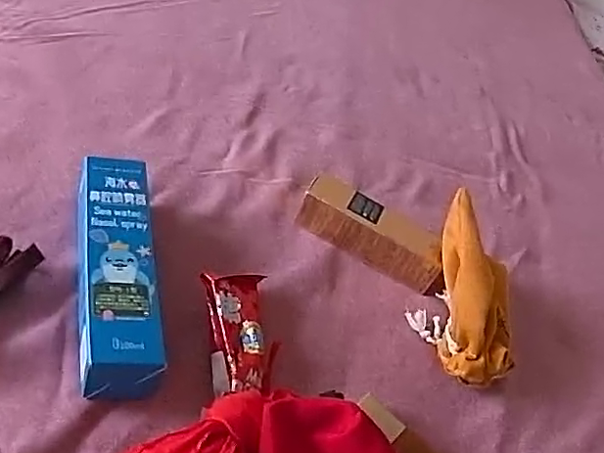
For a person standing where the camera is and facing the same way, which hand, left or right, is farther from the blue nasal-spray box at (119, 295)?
right
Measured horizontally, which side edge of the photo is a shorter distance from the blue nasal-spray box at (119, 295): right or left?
left
